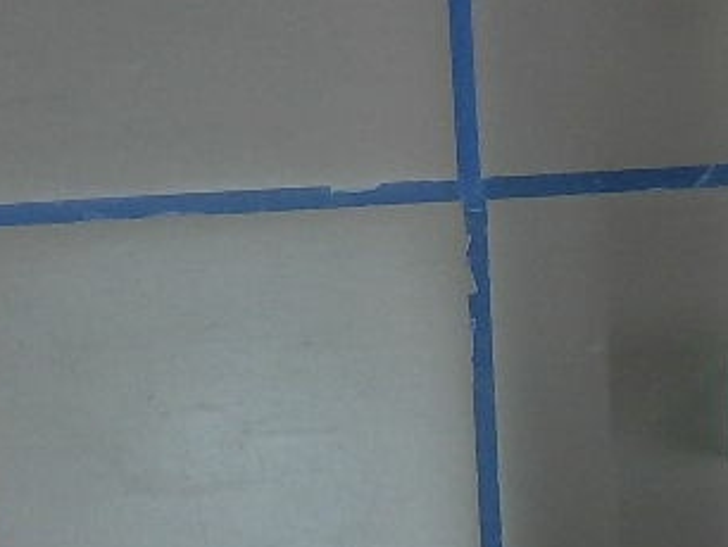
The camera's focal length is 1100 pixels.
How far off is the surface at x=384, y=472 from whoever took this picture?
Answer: 49.8 centimetres
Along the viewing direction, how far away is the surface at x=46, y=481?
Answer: 51.1 centimetres
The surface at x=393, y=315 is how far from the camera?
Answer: 49.6 centimetres
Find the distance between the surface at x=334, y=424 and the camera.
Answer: 49.9 centimetres
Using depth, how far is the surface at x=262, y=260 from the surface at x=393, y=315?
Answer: 6.3 centimetres
